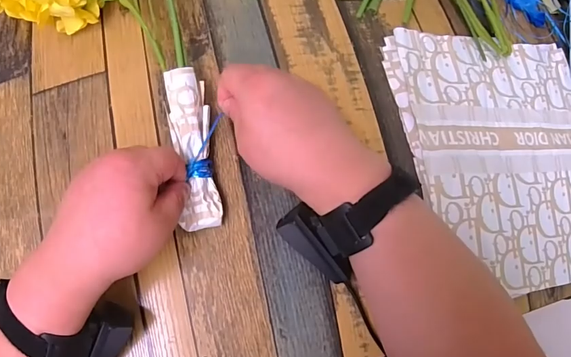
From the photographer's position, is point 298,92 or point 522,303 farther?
point 522,303

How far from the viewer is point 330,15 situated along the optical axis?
0.43 m

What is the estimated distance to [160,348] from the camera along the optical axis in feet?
1.08

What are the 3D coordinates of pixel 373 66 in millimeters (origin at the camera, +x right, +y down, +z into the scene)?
(92, -118, 417)

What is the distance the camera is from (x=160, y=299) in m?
0.34

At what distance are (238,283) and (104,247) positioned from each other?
13.3cm

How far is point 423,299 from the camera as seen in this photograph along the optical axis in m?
0.28

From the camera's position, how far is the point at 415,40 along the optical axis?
1.361 feet

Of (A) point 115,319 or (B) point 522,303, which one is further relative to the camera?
(B) point 522,303

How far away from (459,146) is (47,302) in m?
0.39

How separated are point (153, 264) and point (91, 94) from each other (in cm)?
18.4

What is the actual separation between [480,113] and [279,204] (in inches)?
9.38

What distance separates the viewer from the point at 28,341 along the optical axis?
0.24 meters

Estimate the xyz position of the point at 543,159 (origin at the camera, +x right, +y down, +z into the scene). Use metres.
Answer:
(0.287, -0.035, 0.401)

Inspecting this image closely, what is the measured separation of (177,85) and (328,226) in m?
0.18

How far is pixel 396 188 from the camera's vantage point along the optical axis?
0.29 meters

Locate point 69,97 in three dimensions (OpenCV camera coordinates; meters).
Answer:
(-0.214, -0.091, 0.381)

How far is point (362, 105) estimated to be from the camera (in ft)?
1.32

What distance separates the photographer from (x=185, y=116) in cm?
34.9

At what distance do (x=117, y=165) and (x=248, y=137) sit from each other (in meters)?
0.10
